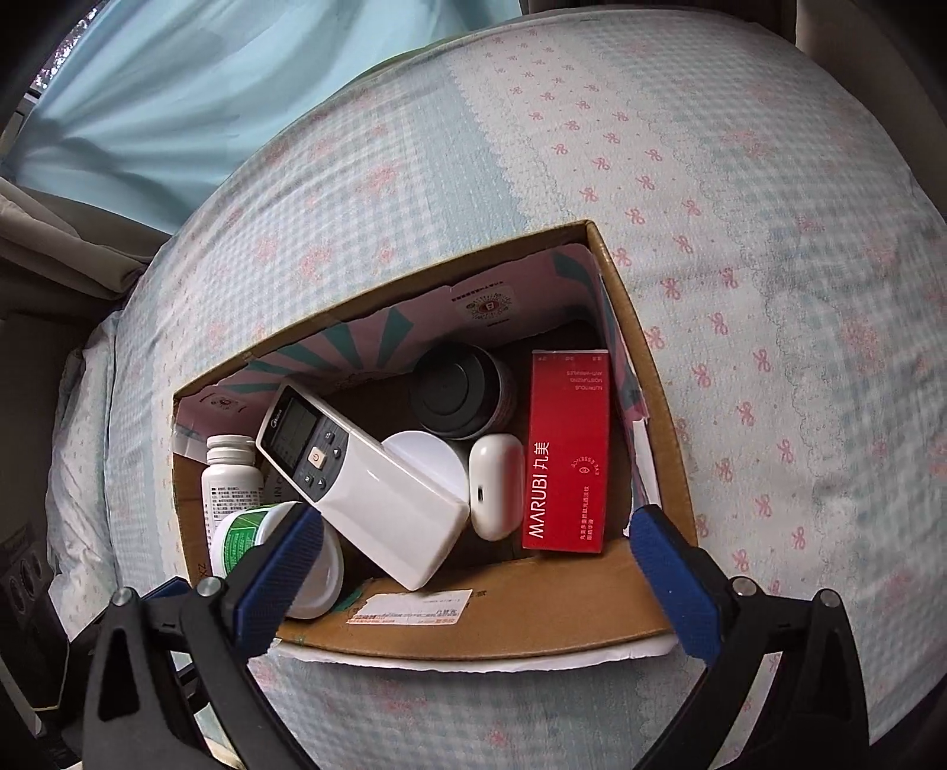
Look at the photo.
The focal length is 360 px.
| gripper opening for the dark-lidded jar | 5.8 cm. |
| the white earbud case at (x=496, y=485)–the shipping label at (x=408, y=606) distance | 8.1 cm. |
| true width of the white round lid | 2.2 cm. |
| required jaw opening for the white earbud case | 2.8 cm. |
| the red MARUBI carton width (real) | 4.2 cm. |
